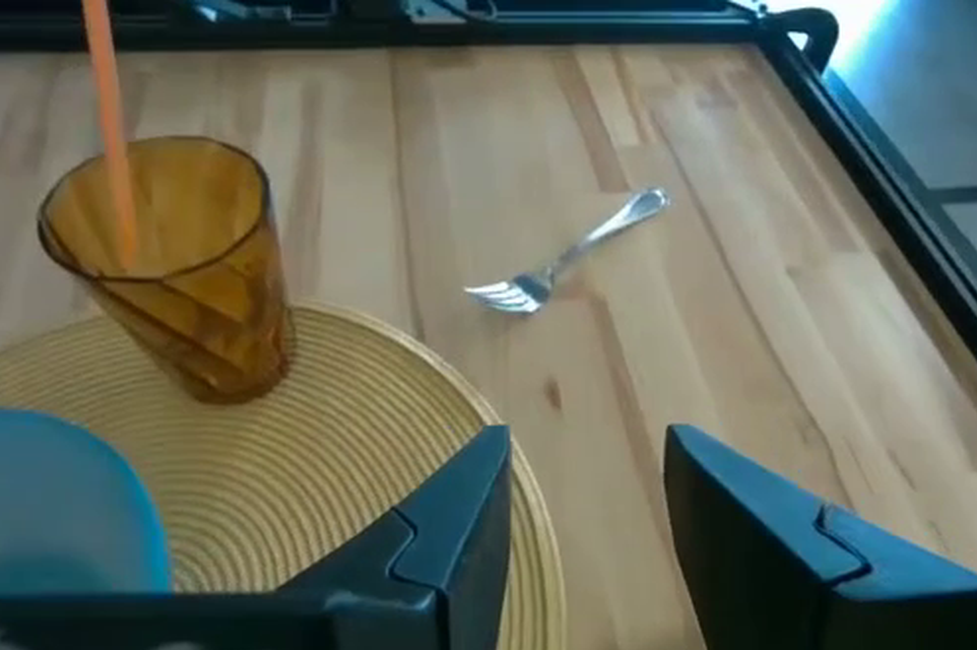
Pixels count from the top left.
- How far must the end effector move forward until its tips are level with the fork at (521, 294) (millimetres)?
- 293 mm.
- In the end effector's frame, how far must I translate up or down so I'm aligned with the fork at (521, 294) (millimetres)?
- It's 53 mm down.
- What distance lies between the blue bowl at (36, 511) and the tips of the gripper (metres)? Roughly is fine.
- My estimate: 0.25 m.
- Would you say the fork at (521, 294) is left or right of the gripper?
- The answer is left.
